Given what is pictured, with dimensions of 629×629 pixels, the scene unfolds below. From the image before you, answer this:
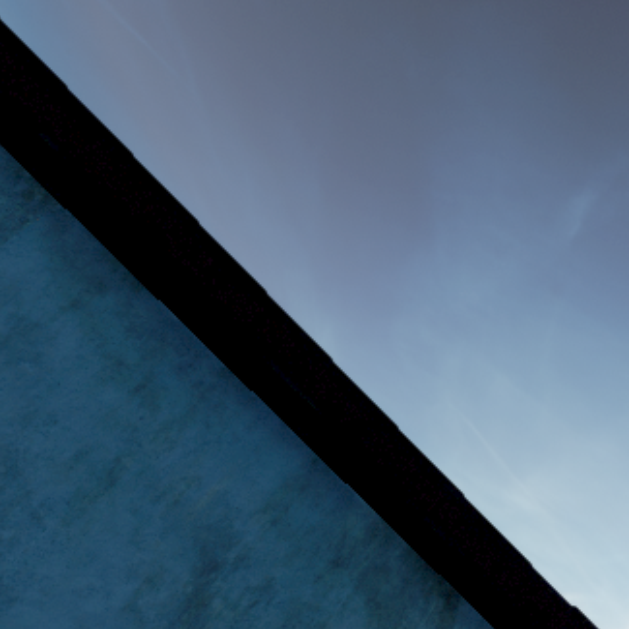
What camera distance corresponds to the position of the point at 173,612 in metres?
2.01

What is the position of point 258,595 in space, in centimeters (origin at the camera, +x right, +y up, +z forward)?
(-17, -93, 210)

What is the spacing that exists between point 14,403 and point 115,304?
0.41m

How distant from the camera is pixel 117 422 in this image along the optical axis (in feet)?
6.73

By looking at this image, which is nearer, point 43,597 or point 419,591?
point 43,597

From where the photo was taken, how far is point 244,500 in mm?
2139

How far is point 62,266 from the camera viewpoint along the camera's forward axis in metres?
2.08

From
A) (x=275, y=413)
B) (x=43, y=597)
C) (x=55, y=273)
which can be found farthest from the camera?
(x=275, y=413)

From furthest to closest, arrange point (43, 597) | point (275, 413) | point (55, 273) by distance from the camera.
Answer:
point (275, 413)
point (55, 273)
point (43, 597)

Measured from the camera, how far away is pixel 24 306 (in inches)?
79.7

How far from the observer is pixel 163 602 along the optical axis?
2009mm

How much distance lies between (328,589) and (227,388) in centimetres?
79

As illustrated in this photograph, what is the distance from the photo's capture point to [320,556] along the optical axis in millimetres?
2189

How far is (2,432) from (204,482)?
24.0 inches

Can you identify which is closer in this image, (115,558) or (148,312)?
(115,558)

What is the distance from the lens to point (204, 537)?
6.82ft

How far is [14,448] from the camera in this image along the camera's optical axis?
76.9 inches

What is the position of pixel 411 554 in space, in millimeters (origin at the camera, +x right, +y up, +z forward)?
(374, -900, 2299)

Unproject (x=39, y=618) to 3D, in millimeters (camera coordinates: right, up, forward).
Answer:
(-773, -875, 1900)

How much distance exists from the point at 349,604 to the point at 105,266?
1430 mm

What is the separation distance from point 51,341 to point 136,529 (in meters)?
0.64

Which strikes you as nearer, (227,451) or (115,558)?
(115,558)

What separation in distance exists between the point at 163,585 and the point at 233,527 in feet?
0.86
